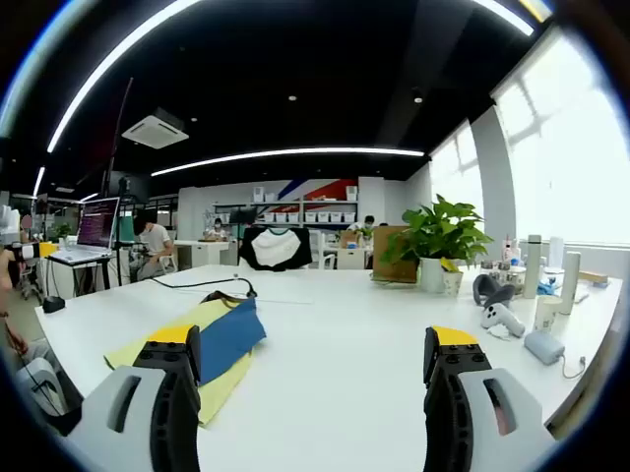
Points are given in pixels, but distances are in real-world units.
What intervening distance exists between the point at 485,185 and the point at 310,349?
288.9cm

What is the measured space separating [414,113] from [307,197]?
3.564m

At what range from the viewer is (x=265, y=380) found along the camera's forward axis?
0.242 m

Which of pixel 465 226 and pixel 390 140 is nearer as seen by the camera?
pixel 465 226

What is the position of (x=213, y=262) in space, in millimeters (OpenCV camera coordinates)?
(-1800, 484, 3444)

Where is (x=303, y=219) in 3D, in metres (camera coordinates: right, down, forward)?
(-0.228, -0.404, 5.357)

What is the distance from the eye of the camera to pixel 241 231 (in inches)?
158.68

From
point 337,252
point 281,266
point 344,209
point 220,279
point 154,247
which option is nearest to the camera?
point 220,279

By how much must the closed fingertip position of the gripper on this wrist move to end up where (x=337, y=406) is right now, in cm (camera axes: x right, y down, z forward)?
(1.9, 15.5, 6.2)

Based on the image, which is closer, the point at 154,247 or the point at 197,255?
the point at 154,247

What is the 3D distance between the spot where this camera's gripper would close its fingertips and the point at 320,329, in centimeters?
33.5

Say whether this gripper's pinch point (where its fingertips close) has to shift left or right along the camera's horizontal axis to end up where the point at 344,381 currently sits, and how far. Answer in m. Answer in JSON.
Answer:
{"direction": "right", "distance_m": 0.034}

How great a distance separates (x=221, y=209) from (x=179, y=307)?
5.757 meters

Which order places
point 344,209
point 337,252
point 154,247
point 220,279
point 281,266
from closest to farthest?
1. point 220,279
2. point 281,266
3. point 154,247
4. point 337,252
5. point 344,209

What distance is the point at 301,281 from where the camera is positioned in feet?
2.958

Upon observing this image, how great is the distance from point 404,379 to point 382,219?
517.7 cm

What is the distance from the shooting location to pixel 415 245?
2.297 feet

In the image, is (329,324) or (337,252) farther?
(337,252)

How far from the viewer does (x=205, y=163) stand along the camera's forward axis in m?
4.050

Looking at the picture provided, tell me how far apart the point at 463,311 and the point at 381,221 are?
4872mm

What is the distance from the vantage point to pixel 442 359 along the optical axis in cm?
6.5

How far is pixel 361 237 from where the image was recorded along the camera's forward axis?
10.398 ft

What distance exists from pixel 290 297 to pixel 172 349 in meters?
0.622

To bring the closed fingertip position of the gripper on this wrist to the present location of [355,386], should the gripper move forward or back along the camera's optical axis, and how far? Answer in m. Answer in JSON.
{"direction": "forward", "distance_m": 0.100}

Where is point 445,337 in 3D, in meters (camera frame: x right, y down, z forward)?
(0.069, 0.053, 0.082)

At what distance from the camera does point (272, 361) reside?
0.295 m

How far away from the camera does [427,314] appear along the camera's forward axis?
18.43 inches
